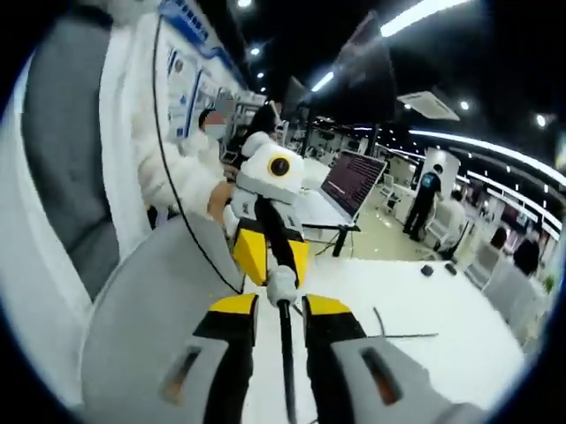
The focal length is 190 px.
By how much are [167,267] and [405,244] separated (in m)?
3.396

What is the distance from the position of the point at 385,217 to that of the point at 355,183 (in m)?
3.764

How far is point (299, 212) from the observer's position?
642 mm

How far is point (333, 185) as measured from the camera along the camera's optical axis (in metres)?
0.791

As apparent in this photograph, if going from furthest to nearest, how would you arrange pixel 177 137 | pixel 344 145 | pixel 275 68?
pixel 344 145 > pixel 275 68 > pixel 177 137

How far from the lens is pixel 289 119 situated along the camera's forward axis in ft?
4.458

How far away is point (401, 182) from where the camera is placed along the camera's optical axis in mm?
4885

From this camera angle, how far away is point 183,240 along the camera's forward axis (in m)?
0.289

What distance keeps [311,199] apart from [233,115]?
158.27 inches

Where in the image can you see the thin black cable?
(285, 353)

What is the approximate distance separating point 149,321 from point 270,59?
4361 millimetres

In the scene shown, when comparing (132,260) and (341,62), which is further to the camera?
(341,62)

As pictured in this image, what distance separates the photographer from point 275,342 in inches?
12.85

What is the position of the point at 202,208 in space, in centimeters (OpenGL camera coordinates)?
(-13.5, 0.6, -29.4)

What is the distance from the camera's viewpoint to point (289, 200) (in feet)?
0.797

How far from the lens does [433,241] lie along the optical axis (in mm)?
2503

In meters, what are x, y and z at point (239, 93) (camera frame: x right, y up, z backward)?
(-1.024, 2.788, -3.621)

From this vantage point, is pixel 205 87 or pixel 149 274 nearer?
pixel 149 274
